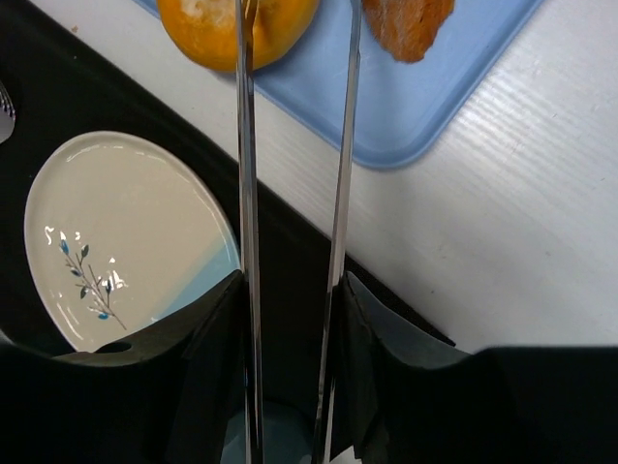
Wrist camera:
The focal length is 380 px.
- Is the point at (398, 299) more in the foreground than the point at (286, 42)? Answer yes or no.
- no
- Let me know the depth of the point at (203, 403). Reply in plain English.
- The point at (203, 403) sits 85 mm from the camera.
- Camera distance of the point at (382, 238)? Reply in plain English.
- Along the camera's viewing axis, the point at (382, 238) is 243 mm out.
